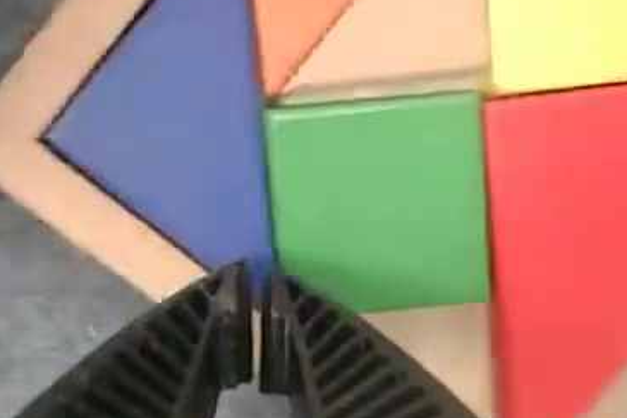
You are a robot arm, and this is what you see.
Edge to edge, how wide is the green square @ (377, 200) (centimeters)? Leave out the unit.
3.4
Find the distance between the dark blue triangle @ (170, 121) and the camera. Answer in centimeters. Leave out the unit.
12.3
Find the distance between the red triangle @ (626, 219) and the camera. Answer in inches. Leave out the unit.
5.1
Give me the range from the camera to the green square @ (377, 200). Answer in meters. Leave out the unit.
0.125
